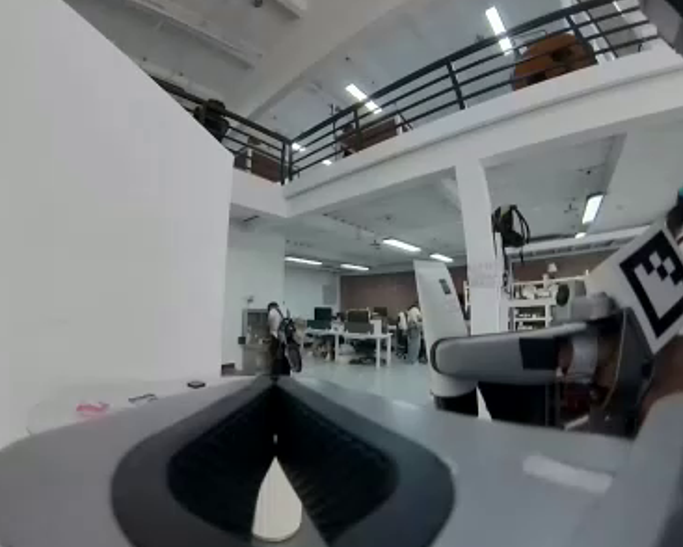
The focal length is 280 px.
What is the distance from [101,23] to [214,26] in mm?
2136

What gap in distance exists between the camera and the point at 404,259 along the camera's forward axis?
6229 mm

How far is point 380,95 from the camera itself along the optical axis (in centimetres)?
297.6

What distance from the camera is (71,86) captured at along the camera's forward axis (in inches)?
28.80

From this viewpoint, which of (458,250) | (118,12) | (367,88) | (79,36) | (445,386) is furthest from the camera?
(458,250)

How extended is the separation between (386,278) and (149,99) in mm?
5715

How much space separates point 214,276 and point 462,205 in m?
1.997

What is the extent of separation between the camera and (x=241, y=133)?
322.0 centimetres

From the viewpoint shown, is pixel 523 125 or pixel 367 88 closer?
pixel 523 125

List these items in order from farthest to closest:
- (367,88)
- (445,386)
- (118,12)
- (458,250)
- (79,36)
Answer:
(458,250)
(367,88)
(118,12)
(79,36)
(445,386)

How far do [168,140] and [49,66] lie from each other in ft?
2.373

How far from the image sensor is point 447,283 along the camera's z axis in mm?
212

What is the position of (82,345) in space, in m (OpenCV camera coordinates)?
(-1.030, 0.331, 0.835)

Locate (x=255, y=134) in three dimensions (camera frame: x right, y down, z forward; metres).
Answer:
(-1.181, -2.018, 3.621)

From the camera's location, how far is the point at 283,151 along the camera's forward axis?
3.759 meters

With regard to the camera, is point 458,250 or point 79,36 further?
point 458,250

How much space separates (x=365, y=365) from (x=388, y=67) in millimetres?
5697

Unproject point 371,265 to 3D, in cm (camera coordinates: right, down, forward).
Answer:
(66.4, -18.0, 632.6)

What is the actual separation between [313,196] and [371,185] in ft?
2.810

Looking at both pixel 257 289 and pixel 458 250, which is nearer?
pixel 257 289

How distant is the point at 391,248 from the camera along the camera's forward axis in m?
5.624

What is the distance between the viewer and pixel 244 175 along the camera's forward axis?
315.0 centimetres

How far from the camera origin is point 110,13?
2485 millimetres
